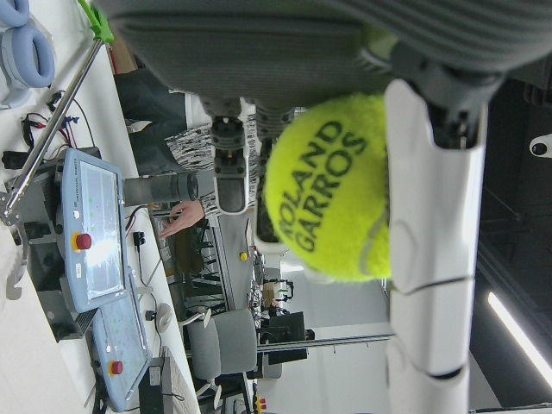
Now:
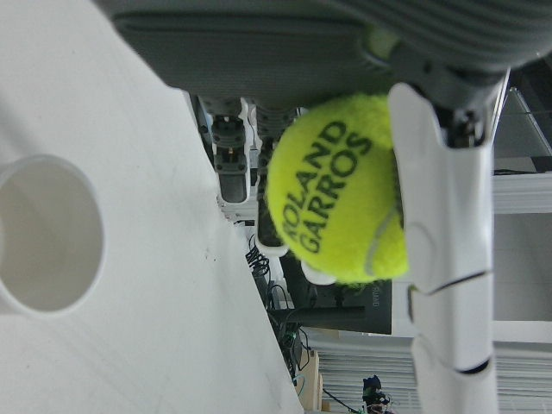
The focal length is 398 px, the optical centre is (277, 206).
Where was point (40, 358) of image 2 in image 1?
out of view
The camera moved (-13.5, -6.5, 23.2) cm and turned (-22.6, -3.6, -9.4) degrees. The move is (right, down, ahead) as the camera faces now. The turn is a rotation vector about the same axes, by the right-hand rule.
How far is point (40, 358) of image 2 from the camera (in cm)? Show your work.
In image 1: out of view, so can't triangulate
Depth ~ 33.0 cm
